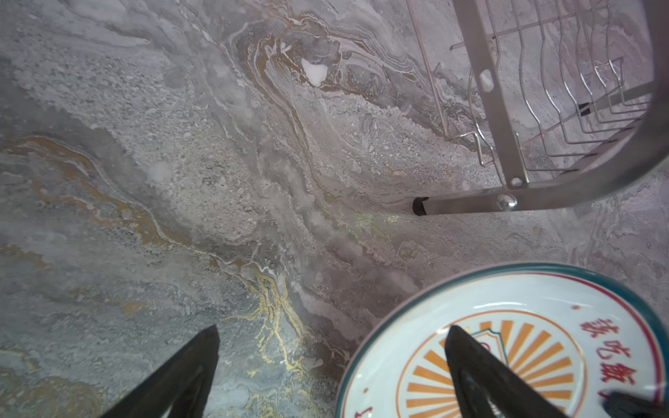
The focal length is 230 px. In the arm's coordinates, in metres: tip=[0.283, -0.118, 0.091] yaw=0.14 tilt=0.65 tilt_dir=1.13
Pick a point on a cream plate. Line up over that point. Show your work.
Cream plate: at (568, 327)
Spot straight below the gripper: (289, 286)
Offset right in the picture: about 0.146 m
Offset up in the picture: about -0.015 m
Picture right, in the arm's axes = (cos(yaw), sin(yaw)) = (cos(0.14), sin(0.14)) = (0.990, 0.140)
Picture up, in the arm's axes = (-sin(yaw), cos(yaw)) = (-0.140, 0.990)
Move = offset right * picture right + offset up * picture up = 0.146 * (0.990, 0.140) + (-0.015) * (-0.140, 0.990) = (0.147, 0.006) m
Target = tip + move = (0.283, -0.118) + (0.147, 0.006) = (0.430, -0.112) m
Distance to move = sqrt(0.147^2 + 0.006^2) = 0.147 m
Lined up before the move (within 0.02 m)? 0.147 >= 0.02, so no
